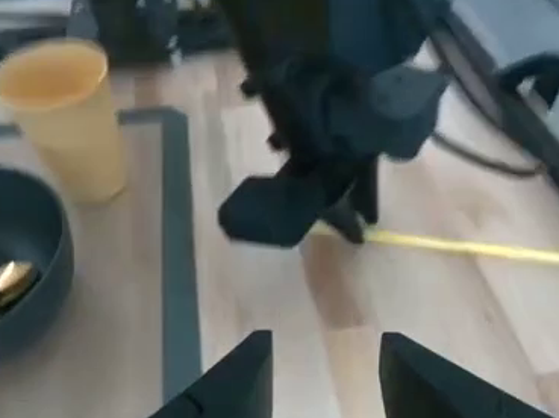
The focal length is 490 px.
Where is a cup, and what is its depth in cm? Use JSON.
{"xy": [49, 81], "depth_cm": 37.6}
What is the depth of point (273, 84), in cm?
28.1
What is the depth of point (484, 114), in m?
0.474
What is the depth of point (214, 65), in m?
0.535
